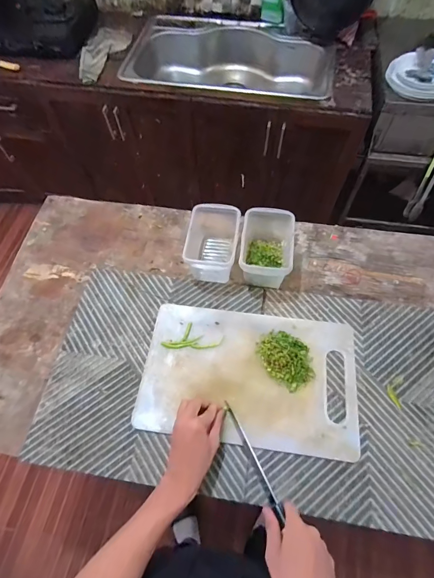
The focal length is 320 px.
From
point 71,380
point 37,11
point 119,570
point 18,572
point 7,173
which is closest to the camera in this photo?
point 119,570

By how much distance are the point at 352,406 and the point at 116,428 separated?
1.405ft

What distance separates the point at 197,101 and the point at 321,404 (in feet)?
3.929

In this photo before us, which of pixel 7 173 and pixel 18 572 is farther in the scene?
pixel 7 173

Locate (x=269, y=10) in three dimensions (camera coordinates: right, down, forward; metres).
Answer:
(0.222, -1.179, 1.368)

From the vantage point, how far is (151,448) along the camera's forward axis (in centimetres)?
57.0

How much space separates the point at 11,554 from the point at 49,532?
14.9 cm

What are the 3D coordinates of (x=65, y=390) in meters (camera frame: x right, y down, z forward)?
(-0.291, 0.195, 0.621)

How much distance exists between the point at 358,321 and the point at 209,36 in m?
1.478

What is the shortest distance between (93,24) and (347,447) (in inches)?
71.63

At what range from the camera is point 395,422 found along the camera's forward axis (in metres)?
0.570

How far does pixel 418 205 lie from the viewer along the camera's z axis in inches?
50.69

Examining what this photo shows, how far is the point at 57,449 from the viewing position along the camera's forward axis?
572 mm

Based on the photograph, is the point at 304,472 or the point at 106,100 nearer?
the point at 304,472

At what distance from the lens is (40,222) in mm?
827

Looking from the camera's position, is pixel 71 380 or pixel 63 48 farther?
pixel 63 48

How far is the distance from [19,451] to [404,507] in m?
0.653

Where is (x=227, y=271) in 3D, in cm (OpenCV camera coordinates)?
(2.3, -3.8, 71.5)

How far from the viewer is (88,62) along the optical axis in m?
1.367

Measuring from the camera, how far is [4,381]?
64.5 centimetres

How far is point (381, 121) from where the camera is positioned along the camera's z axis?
1.162 meters

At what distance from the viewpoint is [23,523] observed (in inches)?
51.10

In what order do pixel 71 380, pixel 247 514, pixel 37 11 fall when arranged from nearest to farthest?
pixel 247 514 < pixel 71 380 < pixel 37 11
